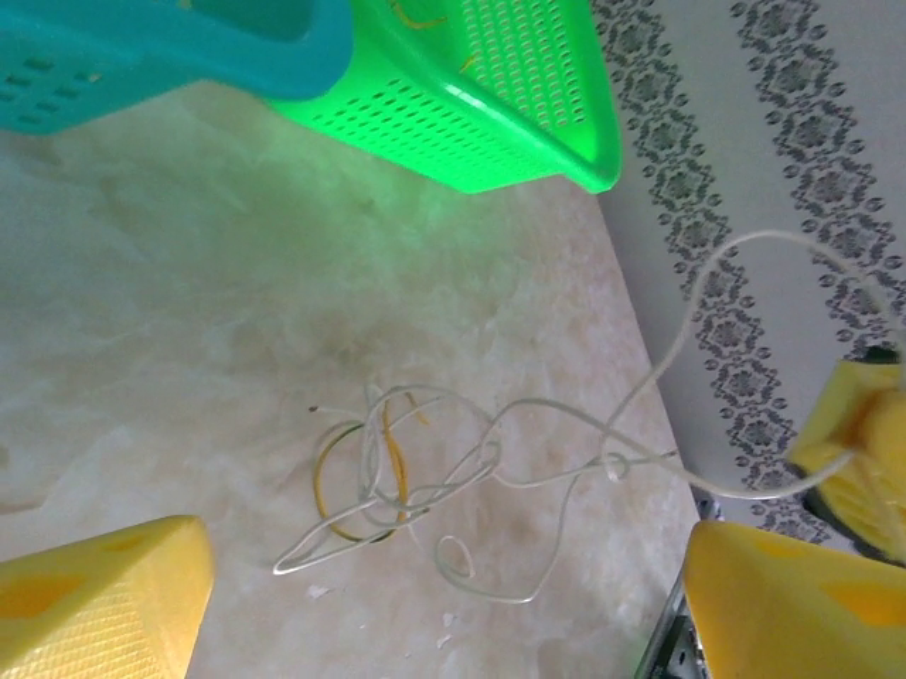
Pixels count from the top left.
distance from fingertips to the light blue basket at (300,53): 12 cm.
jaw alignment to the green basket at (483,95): 1 cm right, 6 cm up.
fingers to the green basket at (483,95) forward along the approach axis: 17 cm.
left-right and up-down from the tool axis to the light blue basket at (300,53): 4 cm left, 8 cm up.
